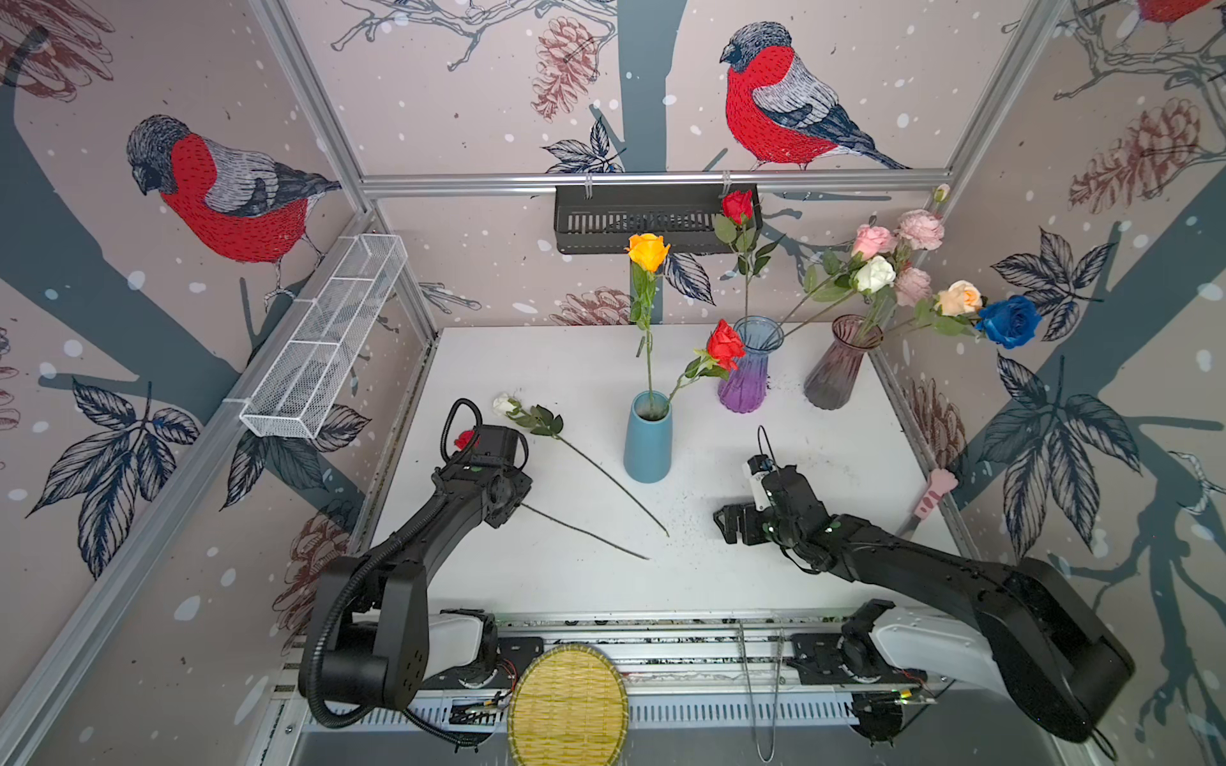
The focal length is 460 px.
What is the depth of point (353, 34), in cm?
78.9
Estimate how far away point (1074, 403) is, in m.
0.689
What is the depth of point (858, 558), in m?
0.594
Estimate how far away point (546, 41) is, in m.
0.809
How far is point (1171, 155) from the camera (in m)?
0.565
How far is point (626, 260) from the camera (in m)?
0.743
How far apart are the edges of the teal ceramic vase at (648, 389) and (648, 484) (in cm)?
23.1
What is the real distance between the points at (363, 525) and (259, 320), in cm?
45.7
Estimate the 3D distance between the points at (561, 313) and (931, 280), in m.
0.849
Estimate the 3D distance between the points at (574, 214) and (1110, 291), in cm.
87.4
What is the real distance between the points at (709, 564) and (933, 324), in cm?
56.1
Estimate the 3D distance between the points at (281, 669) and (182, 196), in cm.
72.3
